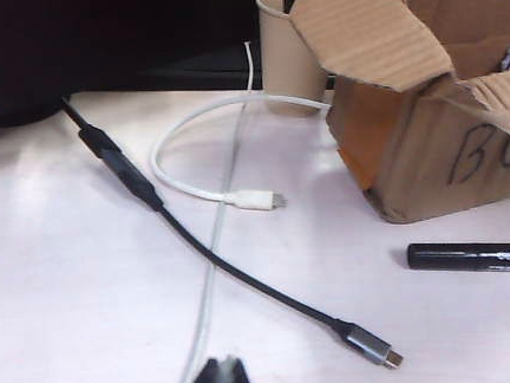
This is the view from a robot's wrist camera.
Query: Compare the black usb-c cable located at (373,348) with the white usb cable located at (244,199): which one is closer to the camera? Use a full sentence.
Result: In the comparison between the black usb-c cable located at (373,348) and the white usb cable located at (244,199), the closer to the camera is the black usb-c cable.
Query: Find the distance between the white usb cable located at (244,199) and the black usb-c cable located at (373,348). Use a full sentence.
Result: Taking depth into account, the white usb cable located at (244,199) and the black usb-c cable located at (373,348) are 13.5 centimeters apart.
